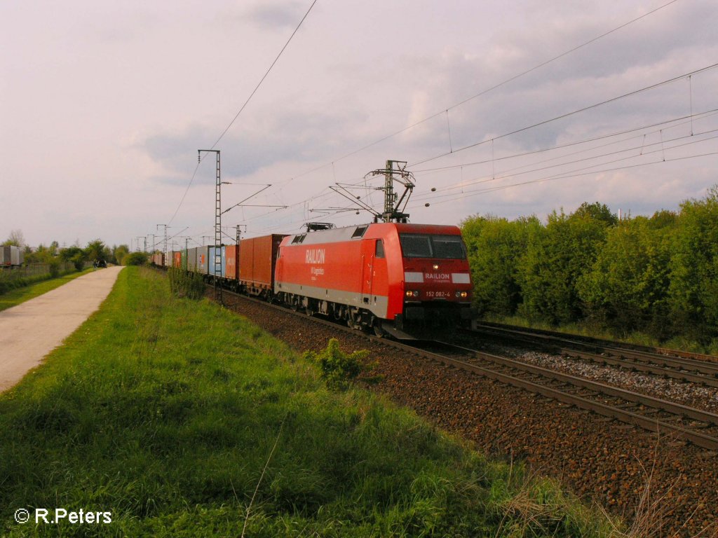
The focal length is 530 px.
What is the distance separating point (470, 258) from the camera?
21750 millimetres

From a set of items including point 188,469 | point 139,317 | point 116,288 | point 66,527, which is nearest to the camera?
point 66,527

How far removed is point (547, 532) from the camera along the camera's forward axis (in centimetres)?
392

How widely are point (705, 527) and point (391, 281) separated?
28.2 feet

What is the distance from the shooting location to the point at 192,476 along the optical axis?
434 cm

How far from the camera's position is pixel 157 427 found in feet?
18.4

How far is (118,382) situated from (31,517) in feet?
12.6

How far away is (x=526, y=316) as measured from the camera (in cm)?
1934

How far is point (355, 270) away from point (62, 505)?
11.1 meters

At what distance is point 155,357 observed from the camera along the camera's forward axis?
9.52 m

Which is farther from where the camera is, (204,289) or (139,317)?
(204,289)

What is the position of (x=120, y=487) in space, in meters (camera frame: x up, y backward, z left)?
(-1.69, -4.05, 1.84)

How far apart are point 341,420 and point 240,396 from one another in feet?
5.29

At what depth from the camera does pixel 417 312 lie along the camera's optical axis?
40.0 ft

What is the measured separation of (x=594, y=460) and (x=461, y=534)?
2643mm

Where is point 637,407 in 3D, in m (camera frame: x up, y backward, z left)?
(-2.04, -7.74, -4.11)

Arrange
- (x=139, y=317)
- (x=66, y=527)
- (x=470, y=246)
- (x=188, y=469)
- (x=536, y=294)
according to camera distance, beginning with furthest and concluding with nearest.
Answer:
1. (x=470, y=246)
2. (x=536, y=294)
3. (x=139, y=317)
4. (x=188, y=469)
5. (x=66, y=527)

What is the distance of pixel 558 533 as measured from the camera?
3979mm

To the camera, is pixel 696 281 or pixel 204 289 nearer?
pixel 696 281

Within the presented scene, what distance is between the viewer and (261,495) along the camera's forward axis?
13.8 feet

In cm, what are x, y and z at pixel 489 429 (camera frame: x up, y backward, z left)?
(-212, -692, -171)

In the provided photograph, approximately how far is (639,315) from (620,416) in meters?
9.07

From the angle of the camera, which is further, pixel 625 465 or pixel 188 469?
pixel 625 465
